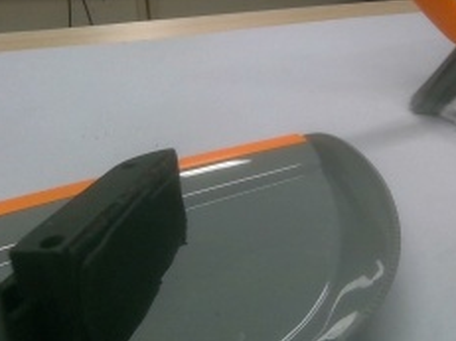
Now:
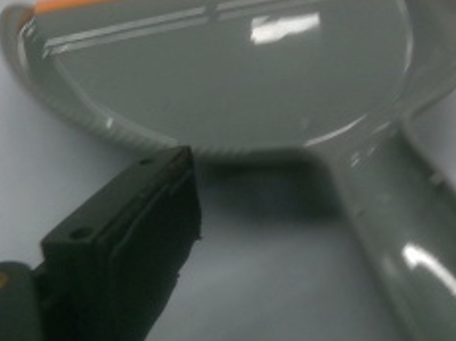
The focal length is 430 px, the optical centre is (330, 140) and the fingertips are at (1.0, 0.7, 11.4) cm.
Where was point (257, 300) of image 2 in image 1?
out of view
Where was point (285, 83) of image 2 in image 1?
[237, 284]
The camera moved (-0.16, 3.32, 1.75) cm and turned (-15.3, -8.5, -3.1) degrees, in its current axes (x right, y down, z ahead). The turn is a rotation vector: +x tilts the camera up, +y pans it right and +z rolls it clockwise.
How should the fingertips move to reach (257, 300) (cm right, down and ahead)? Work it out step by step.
Match in image 1: out of view, so can't triangulate
Depth ≈ 12.2 cm
Right of the camera = (x − centre x) × depth / focal length = (257 − 330) × 12.2 / 430 = -2.1 cm
Down from the camera = (y − centre y) × depth / focal length = (300 − 140) × 12.2 / 430 = 4.5 cm
Offset = (right, down, depth) − fingertips = (-2.1, 4.5, 12.2) − (1.0, 0.7, 11.4) = (-3.1, 3.8, 0.8) cm
Would the fingertips close on that exact spot? no
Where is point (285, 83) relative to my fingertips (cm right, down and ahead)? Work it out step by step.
Match in image 1: (237, 284)
Lens distortion: small
With the camera's turn undone = (237, 284) rotated by (15.3, 8.5, 3.1) degrees = (301, 159)
Disparity in y = 159 − 83 = 76 px
Pixels from centre = 159 − 140 = 19 px
Depth = (focal length × move down − pixels from centre × move ahead) / disparity = (430 × 3.32 − 19 × 1.75) / 76 = (1427.6 − 33.25) / 76 = 1394.35 / 76 = 18.3 cm
Right of the camera = (x − centre x) × depth / focal length = (285 − 330) × 18.3 / 430 = -1.9 cm
Down from the camera = (y − centre y) × depth / focal length = (83 − 140) × 18.3 / 430 = -2.4 cm
Offset = (right, down, depth) − fingertips = (-1.9, -2.4, 18.3) − (1.0, 0.7, 11.4) = (-2.9, -3.1, 6.9) cm
Would the fingertips close on that exact spot? no
